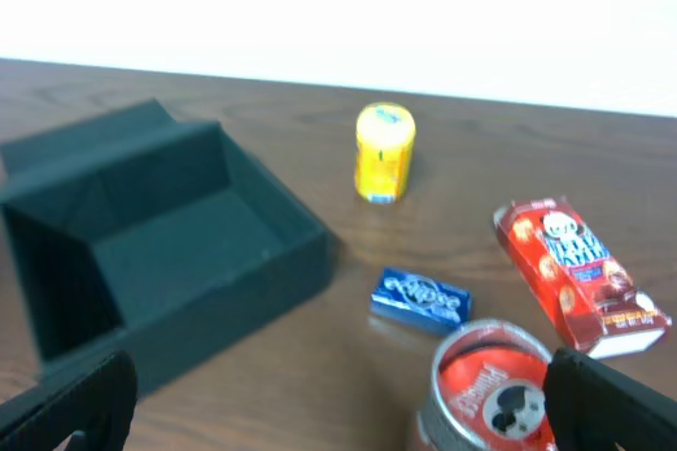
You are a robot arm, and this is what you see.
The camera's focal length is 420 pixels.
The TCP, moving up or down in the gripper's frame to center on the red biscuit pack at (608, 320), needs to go 11.7 centimetres down.
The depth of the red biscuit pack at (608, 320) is 30.3 centimetres.
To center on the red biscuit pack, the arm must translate right.
